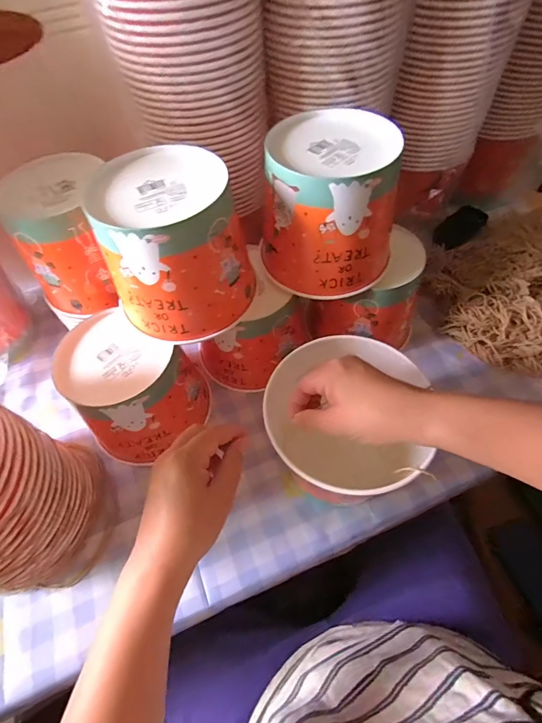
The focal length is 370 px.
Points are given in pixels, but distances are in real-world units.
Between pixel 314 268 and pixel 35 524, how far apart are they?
0.380 metres

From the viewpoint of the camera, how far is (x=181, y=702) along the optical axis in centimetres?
45.4

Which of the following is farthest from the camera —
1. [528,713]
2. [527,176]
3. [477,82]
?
[527,176]

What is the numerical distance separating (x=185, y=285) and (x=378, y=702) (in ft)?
1.310

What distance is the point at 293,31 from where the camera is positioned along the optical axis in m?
0.379

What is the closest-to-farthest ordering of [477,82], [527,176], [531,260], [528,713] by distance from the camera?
1. [528,713]
2. [477,82]
3. [531,260]
4. [527,176]

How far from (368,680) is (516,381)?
40.5cm

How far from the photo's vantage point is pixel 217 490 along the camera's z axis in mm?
293

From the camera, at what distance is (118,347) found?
41.8 centimetres

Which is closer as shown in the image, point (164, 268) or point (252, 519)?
point (164, 268)

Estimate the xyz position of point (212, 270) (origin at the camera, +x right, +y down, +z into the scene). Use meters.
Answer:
(-0.055, -0.086, 0.347)

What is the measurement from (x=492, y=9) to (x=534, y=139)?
0.965 feet

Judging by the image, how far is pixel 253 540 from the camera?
1.348 ft

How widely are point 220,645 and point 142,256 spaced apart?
50.8 cm

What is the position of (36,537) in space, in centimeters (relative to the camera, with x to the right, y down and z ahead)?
(-22.9, 17.1, 35.7)

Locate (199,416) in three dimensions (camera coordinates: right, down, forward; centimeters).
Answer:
(-9.4, 7.2, 47.6)

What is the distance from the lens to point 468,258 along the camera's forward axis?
59.6cm

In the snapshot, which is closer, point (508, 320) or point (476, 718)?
point (476, 718)

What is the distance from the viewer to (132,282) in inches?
13.54

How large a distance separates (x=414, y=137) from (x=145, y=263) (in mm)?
437

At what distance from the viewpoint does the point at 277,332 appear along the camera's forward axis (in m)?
0.445

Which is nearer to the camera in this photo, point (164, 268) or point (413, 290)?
point (164, 268)

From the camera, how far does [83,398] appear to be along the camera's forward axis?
37.2cm
